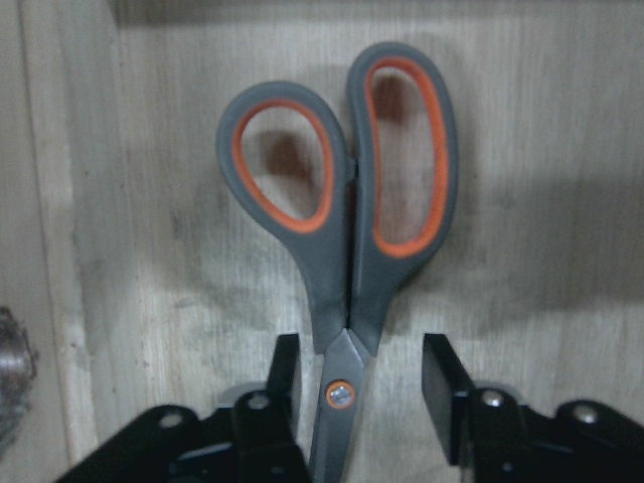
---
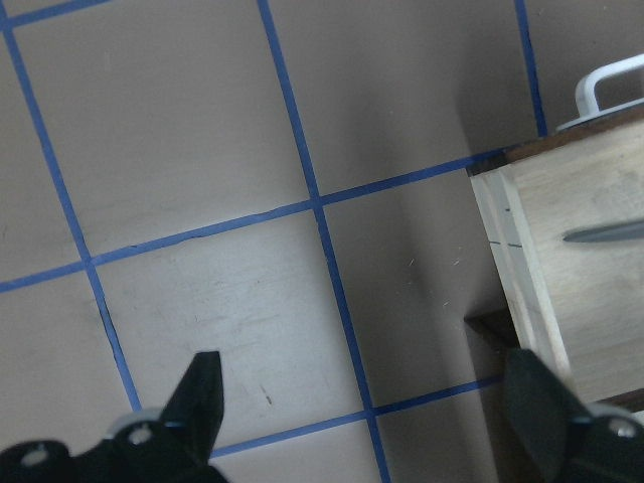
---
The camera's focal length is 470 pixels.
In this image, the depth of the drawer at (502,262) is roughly 0.413 m.
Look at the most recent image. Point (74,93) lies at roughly 0.466 m from the camera.
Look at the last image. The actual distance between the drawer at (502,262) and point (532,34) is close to 0.245 m.
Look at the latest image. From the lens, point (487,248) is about 0.489 m away.
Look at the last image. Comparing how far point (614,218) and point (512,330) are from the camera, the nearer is point (614,218).
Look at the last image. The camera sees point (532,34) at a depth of 0.475 m.
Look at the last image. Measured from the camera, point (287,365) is 0.491 m away.
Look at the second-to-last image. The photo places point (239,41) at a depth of 0.163 m.
